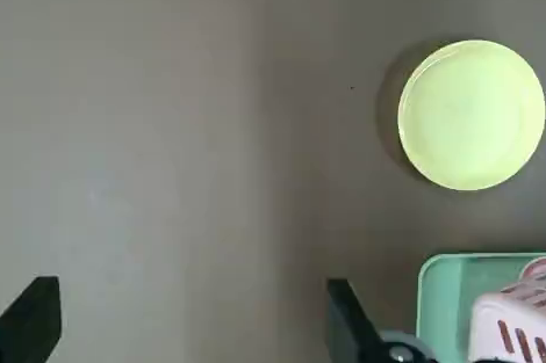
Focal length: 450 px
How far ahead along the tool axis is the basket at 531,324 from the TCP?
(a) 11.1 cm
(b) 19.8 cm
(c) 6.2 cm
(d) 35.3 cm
(b) 19.8 cm
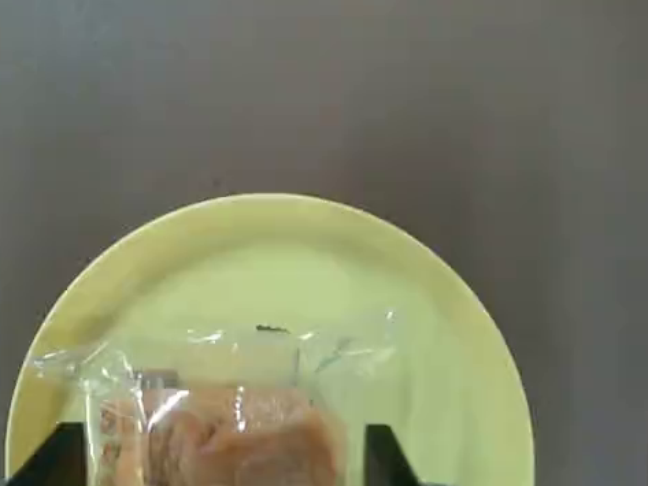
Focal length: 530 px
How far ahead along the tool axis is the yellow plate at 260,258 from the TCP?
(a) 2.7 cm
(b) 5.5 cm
(b) 5.5 cm
